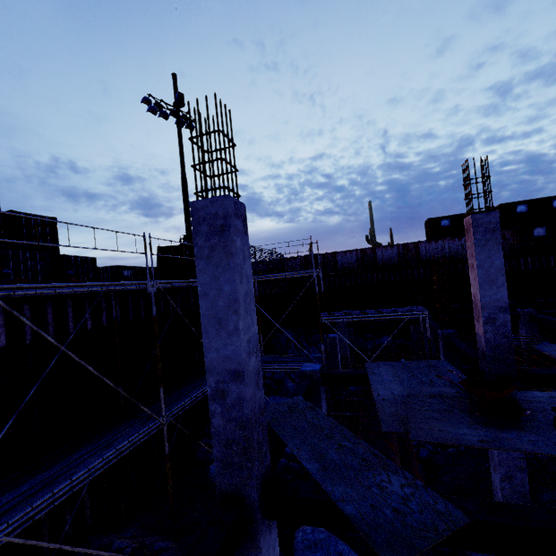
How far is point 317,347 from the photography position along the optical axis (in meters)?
24.3

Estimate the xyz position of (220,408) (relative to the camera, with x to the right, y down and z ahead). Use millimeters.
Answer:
(-806, 1835, 4009)

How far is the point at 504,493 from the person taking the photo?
23.6ft

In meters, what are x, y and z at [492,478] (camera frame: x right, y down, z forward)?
(5.85, 5.47, 7.71)

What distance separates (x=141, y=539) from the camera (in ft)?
24.7

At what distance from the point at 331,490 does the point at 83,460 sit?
5.87 metres

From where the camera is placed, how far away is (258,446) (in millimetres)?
4067

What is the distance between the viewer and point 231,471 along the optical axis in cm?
397

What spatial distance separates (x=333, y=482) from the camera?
398 cm

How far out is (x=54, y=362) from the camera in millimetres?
7087

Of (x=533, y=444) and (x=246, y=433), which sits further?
(x=533, y=444)

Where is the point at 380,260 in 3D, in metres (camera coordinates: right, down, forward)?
(9.67, -1.66, 26.90)

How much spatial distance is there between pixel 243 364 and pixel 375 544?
7.85 ft

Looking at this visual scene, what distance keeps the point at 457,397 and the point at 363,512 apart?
12.5 ft

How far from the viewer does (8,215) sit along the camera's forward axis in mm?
16520

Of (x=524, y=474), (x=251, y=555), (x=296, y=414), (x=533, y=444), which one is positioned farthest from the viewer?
(x=524, y=474)

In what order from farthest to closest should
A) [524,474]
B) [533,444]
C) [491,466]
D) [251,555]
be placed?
[491,466] > [524,474] > [533,444] > [251,555]

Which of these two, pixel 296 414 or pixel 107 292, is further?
pixel 107 292

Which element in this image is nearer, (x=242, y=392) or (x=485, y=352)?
(x=242, y=392)

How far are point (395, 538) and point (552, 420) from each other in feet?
12.7

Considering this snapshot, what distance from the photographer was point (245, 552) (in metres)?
3.91

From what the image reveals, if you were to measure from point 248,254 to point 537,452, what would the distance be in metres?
5.07

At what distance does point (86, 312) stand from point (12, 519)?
4.60 m
